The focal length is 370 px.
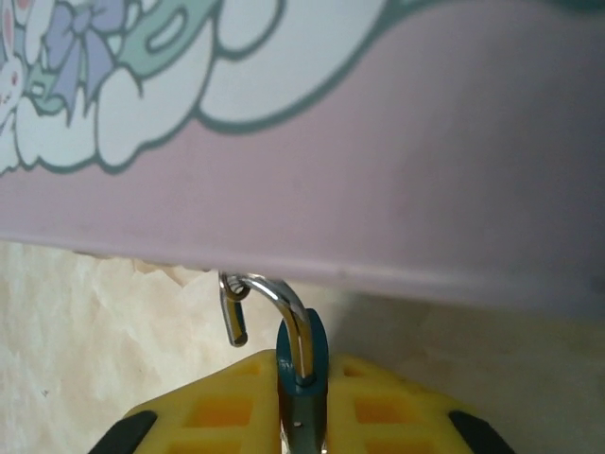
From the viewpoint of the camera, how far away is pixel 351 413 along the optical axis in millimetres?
64

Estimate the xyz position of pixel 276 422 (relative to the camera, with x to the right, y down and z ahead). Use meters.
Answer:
(-0.005, 0.035, 0.067)

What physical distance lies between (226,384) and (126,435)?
2.0cm

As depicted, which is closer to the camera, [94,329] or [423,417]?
[423,417]

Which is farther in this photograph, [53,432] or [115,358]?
[53,432]

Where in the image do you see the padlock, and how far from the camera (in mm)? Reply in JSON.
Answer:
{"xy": [316, 345], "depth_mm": 82}

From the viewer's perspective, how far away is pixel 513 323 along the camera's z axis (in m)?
0.081

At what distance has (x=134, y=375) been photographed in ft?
0.522

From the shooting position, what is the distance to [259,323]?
12.2 centimetres

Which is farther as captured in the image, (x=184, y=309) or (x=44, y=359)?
(x=44, y=359)

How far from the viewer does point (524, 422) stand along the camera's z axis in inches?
3.07

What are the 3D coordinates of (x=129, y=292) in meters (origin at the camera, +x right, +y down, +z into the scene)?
(-0.078, 0.028, 0.166)

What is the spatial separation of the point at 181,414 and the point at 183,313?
8.3 centimetres

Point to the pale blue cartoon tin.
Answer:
(378, 188)

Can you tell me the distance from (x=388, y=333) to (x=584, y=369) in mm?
41

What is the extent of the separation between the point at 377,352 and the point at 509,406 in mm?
31

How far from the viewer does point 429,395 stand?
0.228 feet

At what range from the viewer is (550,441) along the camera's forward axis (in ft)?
0.247

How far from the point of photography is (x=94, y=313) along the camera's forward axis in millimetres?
183
